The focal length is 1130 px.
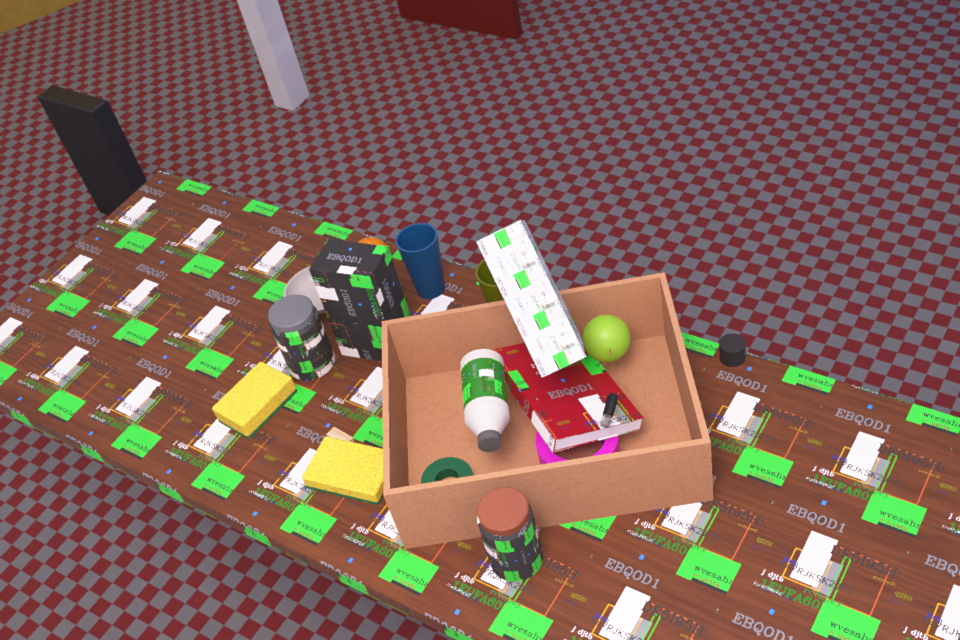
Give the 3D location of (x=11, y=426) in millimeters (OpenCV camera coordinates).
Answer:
(-1163, 264, 2793)

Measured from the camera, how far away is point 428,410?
1.61 meters

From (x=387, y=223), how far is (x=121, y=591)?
120.4cm

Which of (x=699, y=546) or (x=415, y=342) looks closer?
(x=699, y=546)

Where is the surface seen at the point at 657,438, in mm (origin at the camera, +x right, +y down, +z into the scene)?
(237, 158, 1505)

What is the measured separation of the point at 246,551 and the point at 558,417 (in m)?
1.20

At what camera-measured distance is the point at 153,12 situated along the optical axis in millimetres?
4169

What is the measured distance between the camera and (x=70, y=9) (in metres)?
4.30

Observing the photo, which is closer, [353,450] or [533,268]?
[533,268]

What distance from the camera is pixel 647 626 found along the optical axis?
1.32m

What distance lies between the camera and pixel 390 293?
1623 mm

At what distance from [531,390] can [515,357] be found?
7.0 cm

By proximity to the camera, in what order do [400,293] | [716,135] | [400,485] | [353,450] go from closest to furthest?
1. [400,485]
2. [353,450]
3. [400,293]
4. [716,135]

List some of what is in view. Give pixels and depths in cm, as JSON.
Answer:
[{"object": "cylinder", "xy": [732, 350], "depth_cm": 154.9}, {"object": "plug", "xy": [609, 410], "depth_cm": 143.0}]

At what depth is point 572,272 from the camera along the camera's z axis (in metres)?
2.83

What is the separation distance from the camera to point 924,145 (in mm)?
2926

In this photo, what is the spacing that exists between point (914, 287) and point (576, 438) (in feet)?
4.86

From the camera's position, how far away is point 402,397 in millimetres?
1599
